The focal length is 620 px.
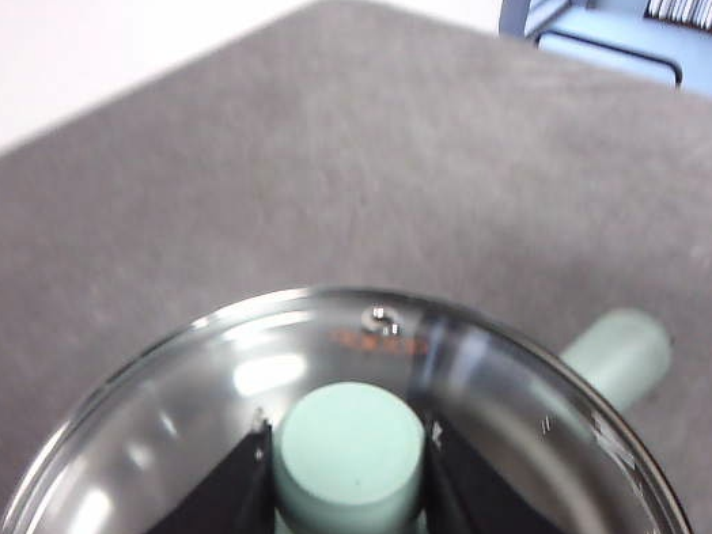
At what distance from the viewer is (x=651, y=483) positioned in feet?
0.50

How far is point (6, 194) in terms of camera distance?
494 mm

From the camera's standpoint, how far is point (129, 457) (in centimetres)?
16.3

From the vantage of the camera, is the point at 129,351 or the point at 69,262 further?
the point at 69,262

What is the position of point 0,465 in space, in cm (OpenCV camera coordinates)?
(-18.6, 10.4, 32.0)

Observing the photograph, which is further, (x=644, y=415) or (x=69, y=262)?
(x=69, y=262)

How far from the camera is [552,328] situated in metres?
0.41

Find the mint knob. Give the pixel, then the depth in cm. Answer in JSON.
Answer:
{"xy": [349, 447], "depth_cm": 11.1}

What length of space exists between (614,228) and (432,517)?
44.3 centimetres

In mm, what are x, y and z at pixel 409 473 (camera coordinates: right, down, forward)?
(9, 36, 107)

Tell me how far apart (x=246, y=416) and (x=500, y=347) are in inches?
3.03

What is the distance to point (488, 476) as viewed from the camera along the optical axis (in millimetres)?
93

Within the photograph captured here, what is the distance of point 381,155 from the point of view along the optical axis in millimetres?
564

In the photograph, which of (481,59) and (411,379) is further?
(481,59)

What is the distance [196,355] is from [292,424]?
73 mm

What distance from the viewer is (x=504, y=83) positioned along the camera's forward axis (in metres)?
0.68

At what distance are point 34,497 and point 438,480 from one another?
0.11 meters

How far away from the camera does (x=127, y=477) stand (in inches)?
6.33
